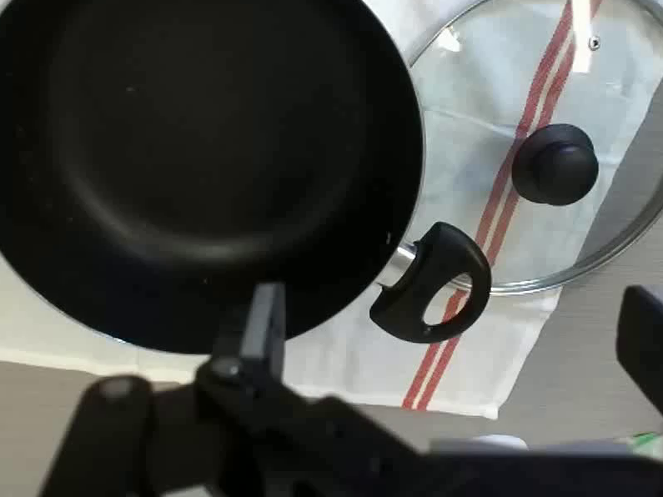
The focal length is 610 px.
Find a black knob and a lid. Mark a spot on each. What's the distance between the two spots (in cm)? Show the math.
Black knob: pixel (556, 165), depth ~ 42.3 cm
Lid: pixel (556, 73), depth ~ 44.3 cm
Difference across the image ~ 6.9 cm
Depth difference = 44.3 - 42.3 = 2.0 cm
Straight-line distance = sqrt(difference across the image**2 + depth difference**2) = sqrt(6.9**2 + 2.0**2) = 7.2 cm
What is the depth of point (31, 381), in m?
0.517
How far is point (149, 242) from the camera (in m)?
0.455
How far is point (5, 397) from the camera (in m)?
0.523
